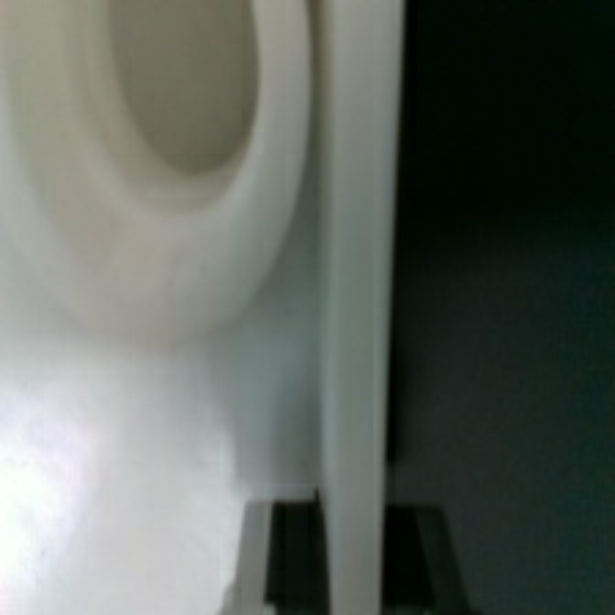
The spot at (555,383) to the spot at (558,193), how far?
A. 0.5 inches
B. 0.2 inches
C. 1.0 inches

C

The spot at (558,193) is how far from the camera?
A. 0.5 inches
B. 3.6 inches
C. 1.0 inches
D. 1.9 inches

B

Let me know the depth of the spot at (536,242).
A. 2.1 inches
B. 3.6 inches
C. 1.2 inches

B

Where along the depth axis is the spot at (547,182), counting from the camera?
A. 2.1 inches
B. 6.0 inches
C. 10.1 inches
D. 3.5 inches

D

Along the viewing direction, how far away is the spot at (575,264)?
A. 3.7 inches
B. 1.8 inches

A

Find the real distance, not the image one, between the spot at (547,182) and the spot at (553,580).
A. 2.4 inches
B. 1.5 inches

A

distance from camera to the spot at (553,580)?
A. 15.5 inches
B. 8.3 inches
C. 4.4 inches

C

